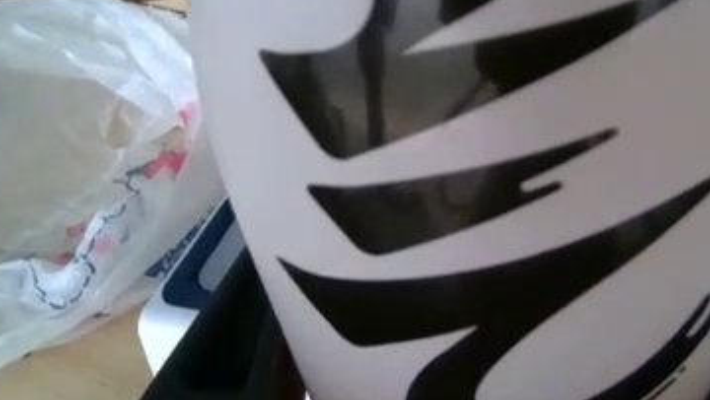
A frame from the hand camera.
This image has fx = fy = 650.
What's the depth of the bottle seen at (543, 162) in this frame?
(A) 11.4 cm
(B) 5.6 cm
(B)
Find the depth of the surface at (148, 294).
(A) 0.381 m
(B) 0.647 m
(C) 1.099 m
(A)
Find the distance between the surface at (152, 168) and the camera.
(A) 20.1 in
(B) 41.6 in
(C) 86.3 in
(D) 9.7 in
(A)
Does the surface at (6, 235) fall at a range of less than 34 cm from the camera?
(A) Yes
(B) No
(B)
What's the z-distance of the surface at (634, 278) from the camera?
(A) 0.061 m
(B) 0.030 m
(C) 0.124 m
(A)
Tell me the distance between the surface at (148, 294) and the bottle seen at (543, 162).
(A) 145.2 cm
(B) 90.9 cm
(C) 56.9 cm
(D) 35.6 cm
(D)
